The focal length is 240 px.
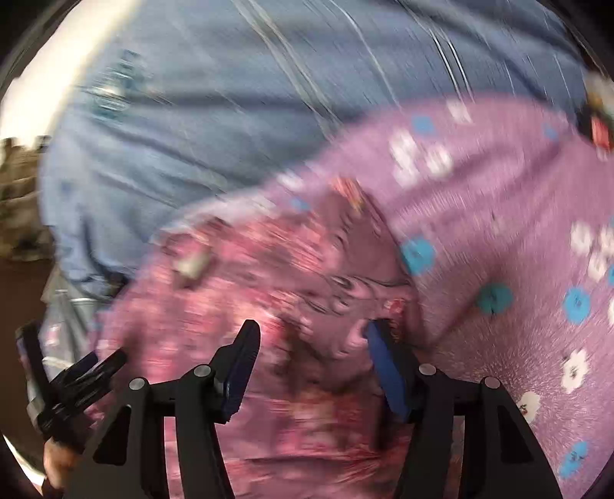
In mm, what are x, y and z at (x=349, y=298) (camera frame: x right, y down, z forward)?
(20, 19, 123)

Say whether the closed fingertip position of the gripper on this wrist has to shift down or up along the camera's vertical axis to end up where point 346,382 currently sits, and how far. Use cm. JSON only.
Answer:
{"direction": "down", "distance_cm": 2.3}

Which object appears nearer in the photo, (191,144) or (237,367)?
(237,367)

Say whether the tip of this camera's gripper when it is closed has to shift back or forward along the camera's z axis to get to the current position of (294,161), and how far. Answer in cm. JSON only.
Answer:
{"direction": "forward", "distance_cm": 10.4}

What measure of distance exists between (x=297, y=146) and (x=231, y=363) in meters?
0.215

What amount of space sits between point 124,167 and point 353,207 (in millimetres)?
326

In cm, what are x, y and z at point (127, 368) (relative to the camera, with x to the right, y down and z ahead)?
(-21.7, 12.5, 19.4)

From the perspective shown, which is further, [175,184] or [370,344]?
[175,184]

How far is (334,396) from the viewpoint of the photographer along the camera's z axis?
0.104m

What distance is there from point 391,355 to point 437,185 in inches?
4.75

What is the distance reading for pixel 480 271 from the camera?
0.105 metres

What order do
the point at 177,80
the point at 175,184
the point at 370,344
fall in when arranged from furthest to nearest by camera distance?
the point at 175,184 > the point at 177,80 > the point at 370,344

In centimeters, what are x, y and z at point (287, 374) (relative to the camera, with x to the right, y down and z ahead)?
(-1.3, 6.1, 11.9)

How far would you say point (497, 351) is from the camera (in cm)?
8.1

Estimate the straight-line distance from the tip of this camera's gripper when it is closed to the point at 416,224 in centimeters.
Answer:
9.0

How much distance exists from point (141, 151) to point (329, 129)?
0.245 m

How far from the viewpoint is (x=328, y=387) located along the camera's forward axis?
108 mm

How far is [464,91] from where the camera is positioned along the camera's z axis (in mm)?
153

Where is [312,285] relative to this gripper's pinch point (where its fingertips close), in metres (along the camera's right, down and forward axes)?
(0.000, -0.023, 0.009)

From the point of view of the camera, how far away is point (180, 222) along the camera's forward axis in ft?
0.905

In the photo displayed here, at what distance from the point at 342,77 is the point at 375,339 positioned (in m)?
0.224

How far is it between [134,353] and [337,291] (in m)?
0.249

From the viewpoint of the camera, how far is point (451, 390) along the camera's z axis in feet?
0.201

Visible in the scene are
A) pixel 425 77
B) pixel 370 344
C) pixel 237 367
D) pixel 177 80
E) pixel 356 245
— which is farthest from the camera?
pixel 177 80

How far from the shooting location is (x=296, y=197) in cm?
20.1

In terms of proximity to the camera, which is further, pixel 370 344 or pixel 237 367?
pixel 370 344

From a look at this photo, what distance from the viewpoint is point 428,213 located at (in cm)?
13.8
